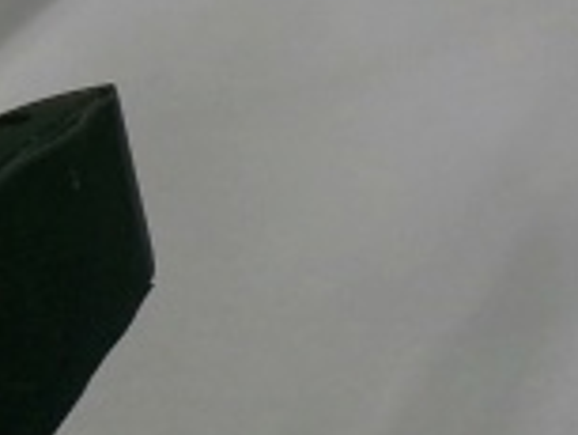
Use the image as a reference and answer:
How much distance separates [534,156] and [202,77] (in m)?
0.087

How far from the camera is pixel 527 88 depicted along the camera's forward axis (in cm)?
20.4

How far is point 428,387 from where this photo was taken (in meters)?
0.177

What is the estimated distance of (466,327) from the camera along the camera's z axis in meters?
0.181

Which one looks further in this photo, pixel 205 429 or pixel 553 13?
pixel 553 13

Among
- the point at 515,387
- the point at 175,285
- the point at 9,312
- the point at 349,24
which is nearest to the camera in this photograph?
the point at 9,312

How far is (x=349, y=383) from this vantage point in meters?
0.180

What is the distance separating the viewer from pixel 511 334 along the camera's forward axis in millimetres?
179

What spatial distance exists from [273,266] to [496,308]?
2.04 inches

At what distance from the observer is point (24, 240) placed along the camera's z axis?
0.260ft

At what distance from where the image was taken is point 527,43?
0.210 m

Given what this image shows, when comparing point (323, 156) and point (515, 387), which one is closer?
point (515, 387)

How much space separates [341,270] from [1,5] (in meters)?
0.119

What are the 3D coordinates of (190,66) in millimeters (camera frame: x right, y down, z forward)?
(-24, -39, 222)

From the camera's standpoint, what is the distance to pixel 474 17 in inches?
8.52

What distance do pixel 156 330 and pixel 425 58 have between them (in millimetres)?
94

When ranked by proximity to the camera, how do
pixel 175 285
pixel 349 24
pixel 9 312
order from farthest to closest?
pixel 349 24 > pixel 175 285 > pixel 9 312

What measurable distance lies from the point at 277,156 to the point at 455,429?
7.8 cm

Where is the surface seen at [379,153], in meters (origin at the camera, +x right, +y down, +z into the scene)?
(0.023, -0.016, 0.203)

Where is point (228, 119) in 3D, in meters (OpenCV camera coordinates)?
(-0.014, -0.025, 0.214)

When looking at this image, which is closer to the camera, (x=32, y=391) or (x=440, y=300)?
(x=32, y=391)

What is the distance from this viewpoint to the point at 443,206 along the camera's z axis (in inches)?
7.65

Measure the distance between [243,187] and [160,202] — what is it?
1.9cm
